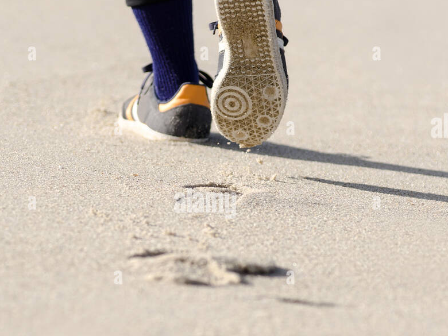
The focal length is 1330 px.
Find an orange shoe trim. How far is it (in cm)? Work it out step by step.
Position in the image: (186, 97)
Opposite edges: (158, 105), (207, 91)
Size in pixels = √((207 - 158)² + (105 - 91)²) = 51 px
Physical size ≈ 8.0 cm
Distance from the camera = focal length × physical size / size in pixels = 1330 × 8.0 / 51 = 208.6 cm
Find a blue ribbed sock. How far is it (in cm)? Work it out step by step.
Position in the image: (169, 43)
Opposite edges: (164, 1), (172, 95)
Size in pixels = √((172 - 164)² + (95 - 1)²) = 94 px
Physical size ≈ 15.0 cm
Distance from the camera = focal length × physical size / size in pixels = 1330 × 15.0 / 94 = 212.2 cm
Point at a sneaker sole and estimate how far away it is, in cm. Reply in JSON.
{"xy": [247, 61], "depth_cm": 180.9}
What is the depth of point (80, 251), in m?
1.60
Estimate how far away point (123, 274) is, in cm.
155.1
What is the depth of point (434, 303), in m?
1.54
